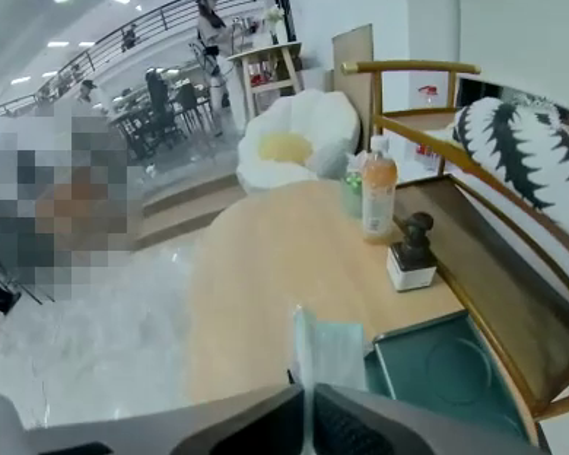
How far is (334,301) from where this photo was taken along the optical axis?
39.8 centimetres

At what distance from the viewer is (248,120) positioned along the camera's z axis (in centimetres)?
254.2

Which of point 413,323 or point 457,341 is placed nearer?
point 457,341

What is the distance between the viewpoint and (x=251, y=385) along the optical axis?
30.4 cm

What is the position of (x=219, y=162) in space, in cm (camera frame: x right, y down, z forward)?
(-60.8, -61.8, 210.7)

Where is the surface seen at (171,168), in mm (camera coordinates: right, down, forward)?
(-1246, -685, 2407)

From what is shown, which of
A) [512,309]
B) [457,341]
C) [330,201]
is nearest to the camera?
[457,341]

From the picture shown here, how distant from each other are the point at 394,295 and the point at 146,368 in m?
1.176

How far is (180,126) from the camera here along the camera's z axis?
3.852 m

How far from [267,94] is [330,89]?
0.675m

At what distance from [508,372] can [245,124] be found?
2883mm

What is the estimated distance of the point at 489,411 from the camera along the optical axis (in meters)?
0.130

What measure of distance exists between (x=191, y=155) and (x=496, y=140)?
9.247ft

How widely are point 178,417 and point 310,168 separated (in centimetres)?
137.7

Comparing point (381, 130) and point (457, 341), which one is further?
point (381, 130)

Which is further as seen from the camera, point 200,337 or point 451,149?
point 200,337

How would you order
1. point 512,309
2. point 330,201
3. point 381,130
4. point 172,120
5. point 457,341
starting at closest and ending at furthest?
point 457,341 < point 512,309 < point 381,130 < point 330,201 < point 172,120

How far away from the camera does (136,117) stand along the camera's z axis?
3305mm

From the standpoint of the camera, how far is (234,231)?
0.673 metres

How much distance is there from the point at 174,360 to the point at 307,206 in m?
0.922

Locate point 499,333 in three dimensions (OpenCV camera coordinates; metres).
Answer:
(0.371, 0.162, 0.245)

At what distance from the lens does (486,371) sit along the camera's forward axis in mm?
166

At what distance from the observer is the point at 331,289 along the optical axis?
42.1 cm
